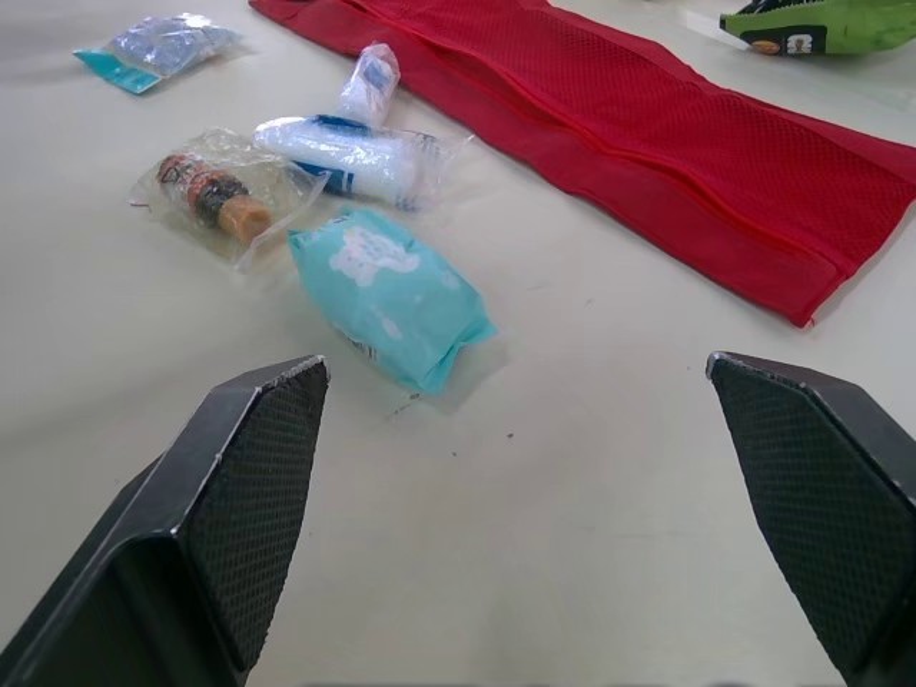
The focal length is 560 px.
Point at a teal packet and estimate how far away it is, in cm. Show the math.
Location: (379, 285)
Opposite edges: (322, 228), (455, 356)
Apparent size = √((455 - 322)² + (356 - 228)²) = 185 px
Real size ≈ 7.5 cm
Depth = focal length · real size / apparent size = 560 · 7.5 / 185 = 22.7 cm
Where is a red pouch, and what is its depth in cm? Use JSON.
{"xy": [775, 199], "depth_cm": 29.5}
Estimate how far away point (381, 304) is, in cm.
20.7
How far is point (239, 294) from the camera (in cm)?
24.0
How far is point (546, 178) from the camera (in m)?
0.31
